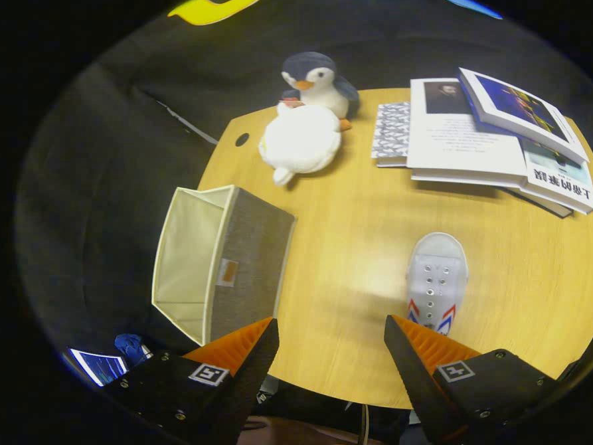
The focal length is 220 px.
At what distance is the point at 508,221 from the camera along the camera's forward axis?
0.218 metres

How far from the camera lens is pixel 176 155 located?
33.73 inches

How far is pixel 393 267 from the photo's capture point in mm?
295

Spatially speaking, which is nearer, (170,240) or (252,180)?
(170,240)

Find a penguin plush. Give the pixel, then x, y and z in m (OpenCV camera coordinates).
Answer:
(315,81), at (0.020, -0.278, 0.297)

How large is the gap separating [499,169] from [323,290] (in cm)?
33.3

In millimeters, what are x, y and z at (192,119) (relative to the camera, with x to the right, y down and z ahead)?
(-488, -531, 803)

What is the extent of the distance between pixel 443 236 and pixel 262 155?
1.231 ft

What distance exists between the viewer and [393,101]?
0.407m

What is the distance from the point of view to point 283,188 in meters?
0.464

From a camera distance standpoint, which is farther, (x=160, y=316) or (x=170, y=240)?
(x=160, y=316)

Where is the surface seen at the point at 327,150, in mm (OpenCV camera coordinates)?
(48, -137, 340)

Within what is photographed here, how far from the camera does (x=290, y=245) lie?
40.3cm

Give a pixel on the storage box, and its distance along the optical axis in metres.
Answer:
[220,264], 0.261 metres

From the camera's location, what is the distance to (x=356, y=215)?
357mm

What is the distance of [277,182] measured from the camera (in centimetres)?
41.2

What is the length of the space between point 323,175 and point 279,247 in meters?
0.183

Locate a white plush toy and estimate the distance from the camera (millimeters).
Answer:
[299, 140], 350 millimeters

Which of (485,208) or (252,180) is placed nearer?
(485,208)

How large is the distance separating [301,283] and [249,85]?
0.676m

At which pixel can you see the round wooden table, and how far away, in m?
[352, 254], 0.337 m
